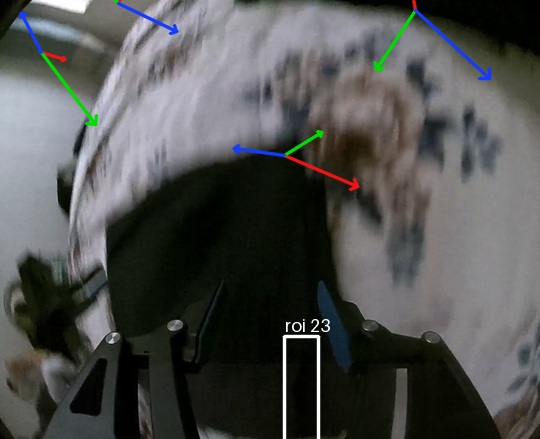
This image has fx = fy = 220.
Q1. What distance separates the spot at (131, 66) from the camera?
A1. Approximately 0.466 m

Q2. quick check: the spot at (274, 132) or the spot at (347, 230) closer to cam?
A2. The spot at (347, 230)

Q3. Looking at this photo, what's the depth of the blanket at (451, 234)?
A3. Approximately 0.112 m

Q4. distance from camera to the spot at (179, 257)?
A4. Approximately 0.189 m

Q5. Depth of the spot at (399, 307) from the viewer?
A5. Approximately 0.127 m

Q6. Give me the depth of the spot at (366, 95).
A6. Approximately 0.150 m

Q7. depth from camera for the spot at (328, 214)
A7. Approximately 0.162 m

